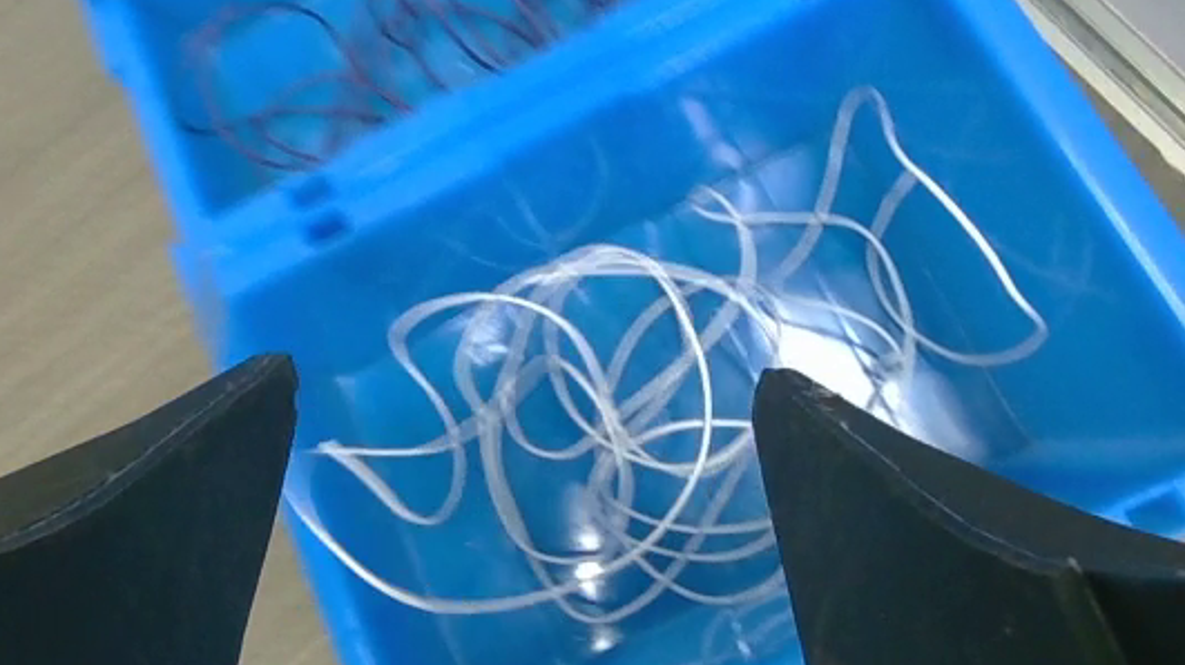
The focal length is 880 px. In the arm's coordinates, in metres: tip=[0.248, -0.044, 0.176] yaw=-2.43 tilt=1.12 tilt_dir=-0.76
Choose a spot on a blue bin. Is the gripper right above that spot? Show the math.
Blue bin: pixel (342, 228)
Where the gripper would land: (621, 441)
Gap right in the image ≈ -0.058 m
Gap up in the image ≈ 0.047 m
Image right, in the arm's axes = (cos(yaw), sin(yaw)) = (cos(-2.43), sin(-2.43)) = (-0.757, -0.653)
Image up, in the arm's axes = (-sin(yaw), cos(yaw)) = (0.653, -0.757)
Move = gap right × image right + gap up × image up = -0.058 × (-0.757, -0.653) + 0.047 × (0.653, -0.757) = (0.075, 0.002) m
New position = tip + move = (0.248, -0.044) + (0.075, 0.002) = (0.323, -0.042) m
Distance to move = √(0.075² + 0.002²) = 0.075 m
Lined up (within 0.02 m)? 0.075 ≥ 0.02, so no
